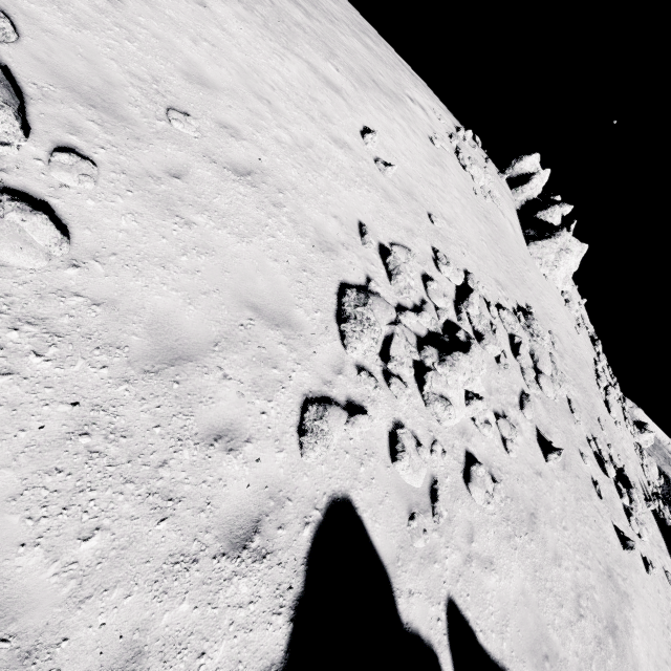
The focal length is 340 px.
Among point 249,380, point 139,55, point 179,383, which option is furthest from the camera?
point 139,55

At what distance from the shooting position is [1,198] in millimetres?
3498

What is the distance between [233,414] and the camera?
427 cm

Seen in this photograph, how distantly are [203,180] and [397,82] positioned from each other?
15315 mm

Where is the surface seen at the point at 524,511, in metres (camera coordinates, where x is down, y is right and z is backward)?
(4.33, 4.66, -8.27)

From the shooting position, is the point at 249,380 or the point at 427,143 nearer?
the point at 249,380

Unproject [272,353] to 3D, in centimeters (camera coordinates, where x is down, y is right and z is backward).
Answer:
(28, -96, -508)

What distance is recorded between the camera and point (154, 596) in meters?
3.05

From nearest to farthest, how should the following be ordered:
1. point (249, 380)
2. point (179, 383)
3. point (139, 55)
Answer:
point (179, 383) → point (249, 380) → point (139, 55)

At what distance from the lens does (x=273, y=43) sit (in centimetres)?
970

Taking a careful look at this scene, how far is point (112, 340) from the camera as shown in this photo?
3.73m

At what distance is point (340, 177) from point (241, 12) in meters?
5.52

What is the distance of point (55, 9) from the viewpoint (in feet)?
17.1

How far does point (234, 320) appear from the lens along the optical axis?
16.1 feet

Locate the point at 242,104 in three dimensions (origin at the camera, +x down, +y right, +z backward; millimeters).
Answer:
(-5152, -2068, -7477)

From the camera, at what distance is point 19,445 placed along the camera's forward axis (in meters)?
2.89

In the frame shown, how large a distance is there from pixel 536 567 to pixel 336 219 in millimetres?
9205

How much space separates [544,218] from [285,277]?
2507 centimetres

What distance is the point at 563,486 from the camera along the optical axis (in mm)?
10539

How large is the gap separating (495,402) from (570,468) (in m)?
4.95

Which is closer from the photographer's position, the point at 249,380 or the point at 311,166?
the point at 249,380

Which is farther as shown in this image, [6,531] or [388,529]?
[388,529]

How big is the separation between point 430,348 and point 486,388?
3001 millimetres
